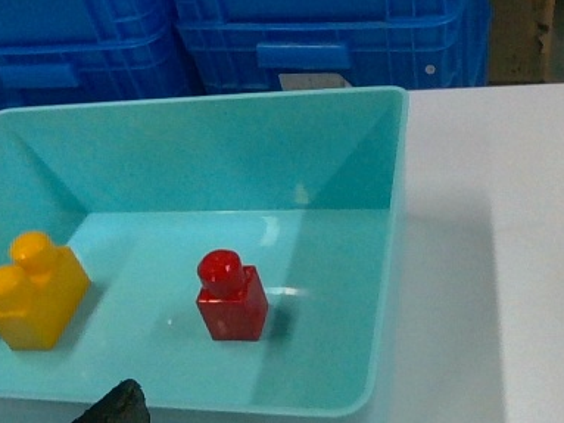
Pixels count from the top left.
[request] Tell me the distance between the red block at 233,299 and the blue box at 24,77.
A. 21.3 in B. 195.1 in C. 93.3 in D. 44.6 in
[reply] A.
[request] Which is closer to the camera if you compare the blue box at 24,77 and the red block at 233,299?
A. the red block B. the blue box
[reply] A.
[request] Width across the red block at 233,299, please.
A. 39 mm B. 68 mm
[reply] A.
